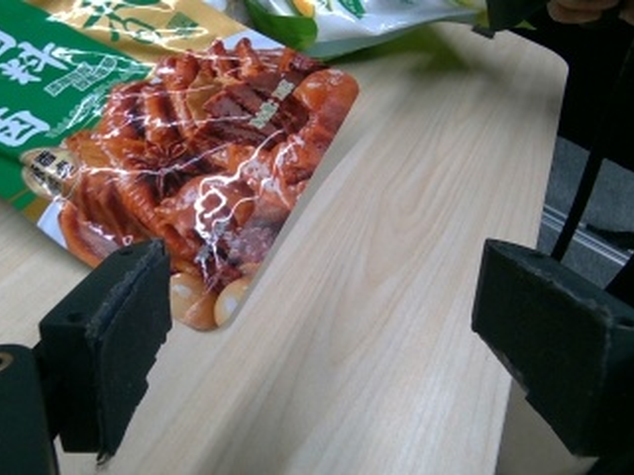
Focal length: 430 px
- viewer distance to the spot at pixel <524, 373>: 8.8 cm
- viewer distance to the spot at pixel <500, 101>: 33.0 cm
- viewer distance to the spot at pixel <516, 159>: 28.8 cm
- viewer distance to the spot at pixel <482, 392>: 17.7 cm
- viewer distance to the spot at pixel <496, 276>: 9.5 cm
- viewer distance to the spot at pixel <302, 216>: 20.8 cm
